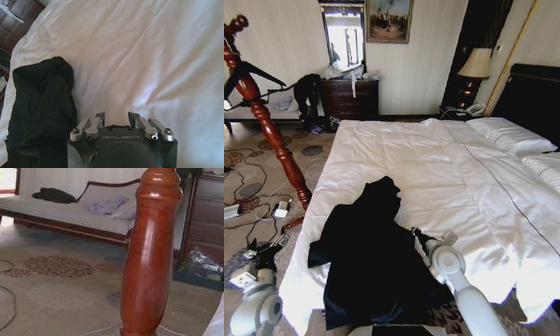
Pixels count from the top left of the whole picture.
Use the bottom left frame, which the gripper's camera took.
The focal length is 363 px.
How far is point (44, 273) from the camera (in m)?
2.707
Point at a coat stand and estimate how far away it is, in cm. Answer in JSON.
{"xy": [154, 220], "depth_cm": 68.1}
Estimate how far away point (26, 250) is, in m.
3.293
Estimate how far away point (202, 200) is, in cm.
310.2
